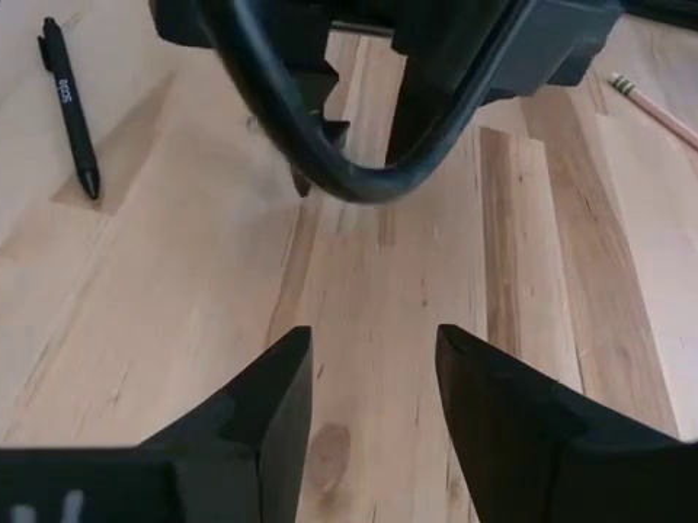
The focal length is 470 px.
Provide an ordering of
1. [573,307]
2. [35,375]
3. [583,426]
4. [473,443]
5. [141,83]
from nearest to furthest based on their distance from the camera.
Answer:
[583,426] < [473,443] < [35,375] < [573,307] < [141,83]

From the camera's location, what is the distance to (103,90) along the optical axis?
25.9 cm

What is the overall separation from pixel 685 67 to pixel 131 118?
43.7cm

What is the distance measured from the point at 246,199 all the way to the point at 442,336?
6.19 inches

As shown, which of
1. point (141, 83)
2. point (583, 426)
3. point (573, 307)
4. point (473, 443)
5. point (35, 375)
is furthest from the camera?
point (141, 83)

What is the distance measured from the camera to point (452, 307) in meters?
0.222

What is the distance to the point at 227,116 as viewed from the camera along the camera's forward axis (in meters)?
0.266

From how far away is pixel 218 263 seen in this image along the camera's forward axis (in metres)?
0.212

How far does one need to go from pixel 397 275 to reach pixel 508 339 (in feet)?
0.191

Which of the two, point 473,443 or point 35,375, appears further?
point 35,375

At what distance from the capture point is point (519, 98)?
330 millimetres

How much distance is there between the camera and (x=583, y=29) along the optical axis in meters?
0.132

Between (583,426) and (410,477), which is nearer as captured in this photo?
(583,426)

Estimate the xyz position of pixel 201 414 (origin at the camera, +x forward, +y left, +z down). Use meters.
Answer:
(0.064, 0.020, 0.021)

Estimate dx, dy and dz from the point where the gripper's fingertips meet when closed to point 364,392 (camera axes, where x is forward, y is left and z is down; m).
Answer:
(0.081, 0.002, 0.035)

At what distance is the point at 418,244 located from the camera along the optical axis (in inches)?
9.43

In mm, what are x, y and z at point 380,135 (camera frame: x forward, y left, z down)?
(281, -18, -75)

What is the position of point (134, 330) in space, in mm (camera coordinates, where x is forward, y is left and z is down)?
(187, 86, 28)

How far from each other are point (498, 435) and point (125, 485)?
5.8 cm

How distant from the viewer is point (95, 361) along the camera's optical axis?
0.177 metres

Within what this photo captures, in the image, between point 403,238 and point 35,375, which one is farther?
point 403,238

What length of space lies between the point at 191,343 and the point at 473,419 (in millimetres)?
135

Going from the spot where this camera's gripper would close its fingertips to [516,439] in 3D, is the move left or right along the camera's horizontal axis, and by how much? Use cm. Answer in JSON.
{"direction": "right", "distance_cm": 1.7}

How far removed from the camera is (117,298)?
0.633ft

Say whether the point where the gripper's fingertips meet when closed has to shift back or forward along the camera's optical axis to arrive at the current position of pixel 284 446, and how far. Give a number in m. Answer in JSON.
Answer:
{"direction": "back", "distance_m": 0.038}

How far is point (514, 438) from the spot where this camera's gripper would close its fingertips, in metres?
0.044

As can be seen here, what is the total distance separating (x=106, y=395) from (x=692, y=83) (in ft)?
1.546
